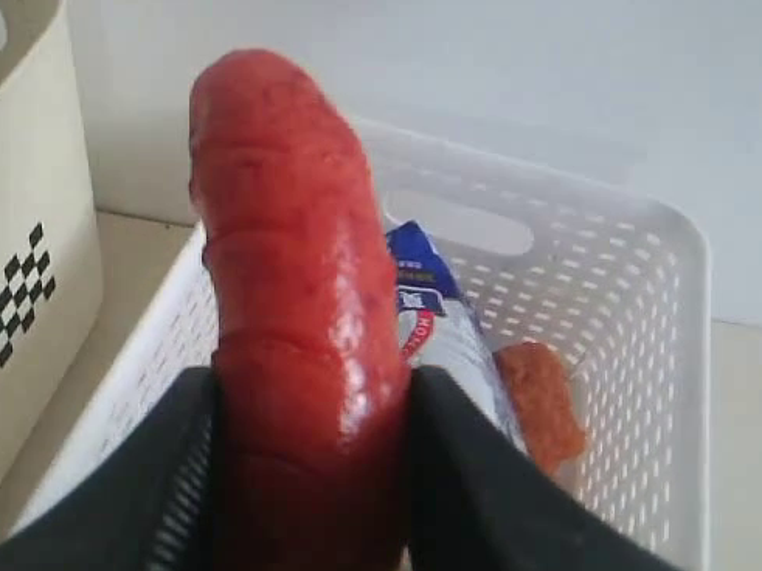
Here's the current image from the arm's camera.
How far do I need to slide sideways to line up with the red sausage located at (283, 225)? In inches, please.
Answer:
Left 0.2 inches
how far up or down should you move the gripper, in its own frame, to line up on the red sausage located at (283, 225)? In inches, please.
Answer:
Up 1.4 inches
